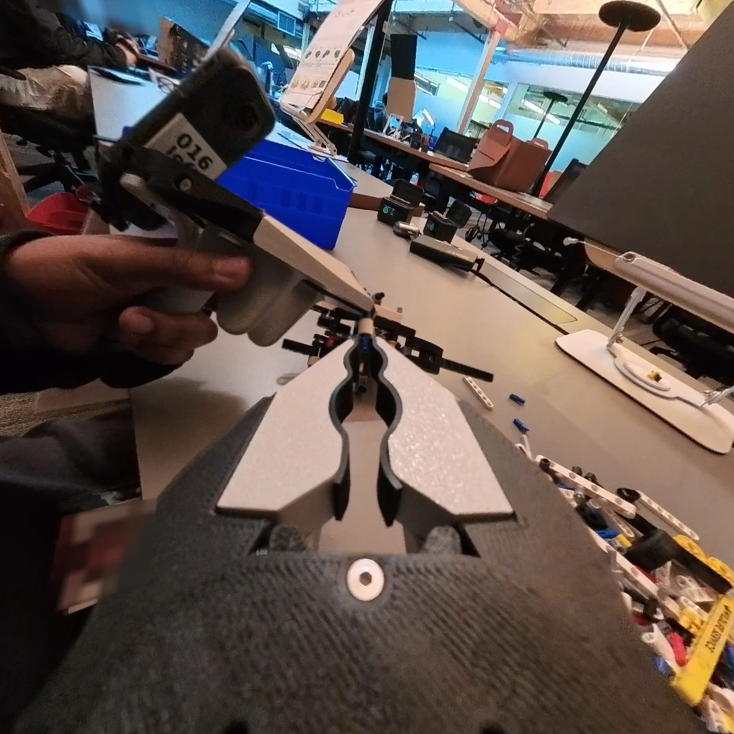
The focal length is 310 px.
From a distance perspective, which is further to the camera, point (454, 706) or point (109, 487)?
point (109, 487)

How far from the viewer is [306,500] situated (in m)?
0.07

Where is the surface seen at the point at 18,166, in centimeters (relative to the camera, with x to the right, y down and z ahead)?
(-201.1, -115.5, 177.7)

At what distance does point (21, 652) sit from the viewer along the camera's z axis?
123 millimetres

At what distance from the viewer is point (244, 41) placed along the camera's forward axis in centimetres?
454.6

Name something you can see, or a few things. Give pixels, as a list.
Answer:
- small blue-and-white pin (366,326)

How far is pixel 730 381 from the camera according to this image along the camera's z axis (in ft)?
4.95

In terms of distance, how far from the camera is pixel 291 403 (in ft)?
0.30

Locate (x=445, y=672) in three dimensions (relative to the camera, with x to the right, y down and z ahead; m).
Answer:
(0.010, 0.040, 0.041)

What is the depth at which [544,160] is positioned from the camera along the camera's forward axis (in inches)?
80.14

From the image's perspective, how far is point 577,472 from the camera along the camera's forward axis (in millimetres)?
259

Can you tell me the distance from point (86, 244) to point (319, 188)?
35.7 cm

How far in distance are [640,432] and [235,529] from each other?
44.2 centimetres

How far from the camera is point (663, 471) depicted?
30.6 cm

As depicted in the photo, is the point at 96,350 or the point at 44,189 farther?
the point at 44,189

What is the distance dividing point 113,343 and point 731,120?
638mm

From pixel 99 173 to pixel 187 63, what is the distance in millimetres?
2815

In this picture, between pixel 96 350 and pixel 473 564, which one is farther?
pixel 96 350
